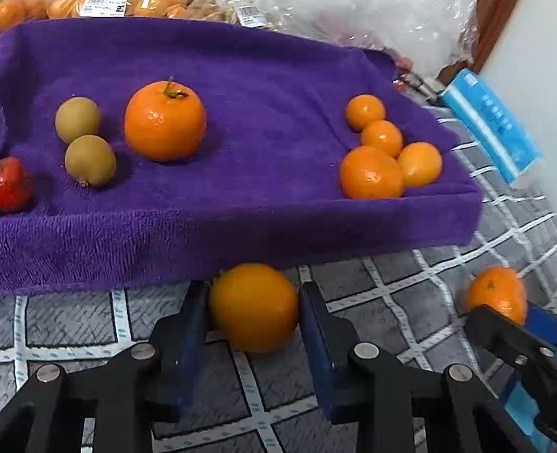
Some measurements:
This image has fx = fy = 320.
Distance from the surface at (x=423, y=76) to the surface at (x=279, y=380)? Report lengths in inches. approx 19.3 inches
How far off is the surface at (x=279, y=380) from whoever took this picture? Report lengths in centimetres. Looks like 11.7 centimetres.
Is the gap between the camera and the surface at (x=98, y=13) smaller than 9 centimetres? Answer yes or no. No.
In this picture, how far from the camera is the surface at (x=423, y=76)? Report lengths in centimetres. Around 43.1 centimetres.
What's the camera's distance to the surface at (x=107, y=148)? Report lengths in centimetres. 12.9 centimetres.
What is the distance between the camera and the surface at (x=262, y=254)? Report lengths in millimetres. Around 129 millimetres.
